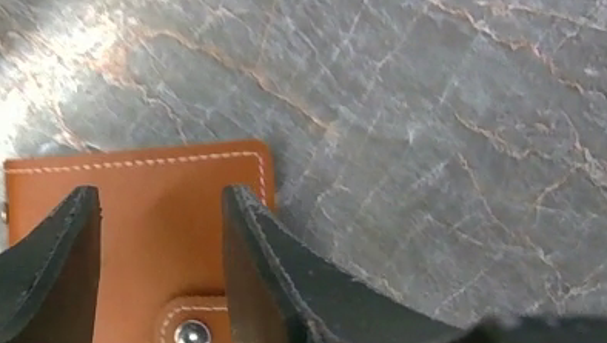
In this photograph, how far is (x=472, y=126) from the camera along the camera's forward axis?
0.204 metres

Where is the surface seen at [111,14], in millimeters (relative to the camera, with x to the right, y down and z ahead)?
(-58, -48, 194)

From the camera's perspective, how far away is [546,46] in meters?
0.204

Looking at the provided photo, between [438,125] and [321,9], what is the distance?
1.87 inches

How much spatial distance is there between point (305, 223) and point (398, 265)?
2.9 cm

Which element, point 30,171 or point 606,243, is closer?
point 30,171

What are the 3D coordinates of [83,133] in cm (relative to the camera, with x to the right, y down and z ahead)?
(-6.7, -1.2, 19.5)

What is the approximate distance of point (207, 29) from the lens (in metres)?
0.196

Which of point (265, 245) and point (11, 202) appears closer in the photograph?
point (265, 245)

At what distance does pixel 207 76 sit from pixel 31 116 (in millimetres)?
56

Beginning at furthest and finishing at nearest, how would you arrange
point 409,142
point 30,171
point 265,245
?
point 409,142 > point 30,171 > point 265,245

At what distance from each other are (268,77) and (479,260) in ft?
0.263

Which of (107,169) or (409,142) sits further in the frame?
(409,142)

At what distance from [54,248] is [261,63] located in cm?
11.2

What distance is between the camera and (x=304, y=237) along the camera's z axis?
0.203 meters

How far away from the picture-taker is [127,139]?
19.7cm

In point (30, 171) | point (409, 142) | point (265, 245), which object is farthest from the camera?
point (409, 142)

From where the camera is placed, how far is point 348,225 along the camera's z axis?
0.667 feet

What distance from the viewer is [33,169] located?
0.596 feet

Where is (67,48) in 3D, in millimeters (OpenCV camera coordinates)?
(-72, -38, 193)

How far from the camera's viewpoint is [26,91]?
0.633ft

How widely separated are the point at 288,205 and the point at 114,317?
60mm

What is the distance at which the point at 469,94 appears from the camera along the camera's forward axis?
20.3 cm
